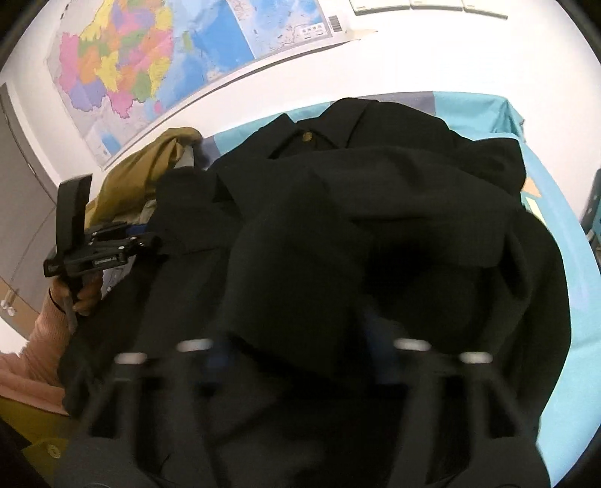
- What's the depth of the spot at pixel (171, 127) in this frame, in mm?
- 449 mm.
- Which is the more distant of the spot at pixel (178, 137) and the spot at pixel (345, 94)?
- The spot at pixel (178, 137).
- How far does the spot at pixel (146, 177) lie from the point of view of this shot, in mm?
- 316 mm.
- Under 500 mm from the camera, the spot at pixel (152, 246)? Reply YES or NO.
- YES.
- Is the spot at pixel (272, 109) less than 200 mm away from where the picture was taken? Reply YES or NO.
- NO.
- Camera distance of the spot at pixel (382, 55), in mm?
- 250 mm.
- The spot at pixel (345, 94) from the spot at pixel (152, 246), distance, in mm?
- 366 mm.
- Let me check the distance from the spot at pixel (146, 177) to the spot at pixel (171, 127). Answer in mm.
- 222 mm.
